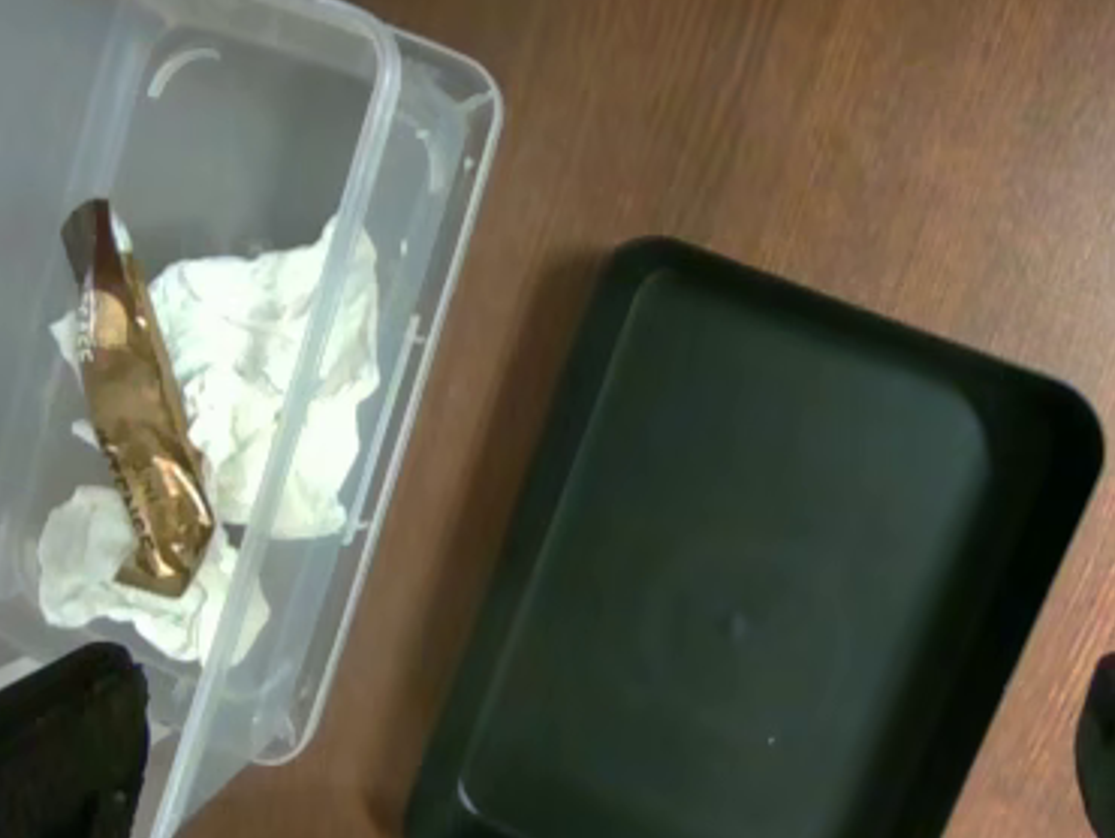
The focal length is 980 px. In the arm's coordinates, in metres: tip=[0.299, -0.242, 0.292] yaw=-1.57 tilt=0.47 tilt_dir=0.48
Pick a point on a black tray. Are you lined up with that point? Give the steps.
Black tray: at (812, 477)
Spot straight below the gripper: (785, 421)
Offset right in the picture ≈ 0.011 m
Offset up in the picture ≈ -0.021 m
Picture right, in the arm's axes = (cos(yaw), sin(yaw)) = (cos(-1.57), sin(-1.57)) = (0.001, -1.000)
Picture up, in the arm's axes = (-sin(yaw), cos(yaw)) = (1.000, 0.001)
Move = offset right * picture right + offset up * picture up = 0.011 * (0.001, -1.000) + (-0.021) * (1.000, 0.001) = (-0.021, -0.011) m
Goal = tip + move = (0.299, -0.242) + (-0.021, -0.011) = (0.278, -0.253) m
Length of the move = sqrt((-0.021)^2 + (-0.011)^2) = 0.024 m
Lined up (within 0.02 m)? 0.024 >= 0.02, so no
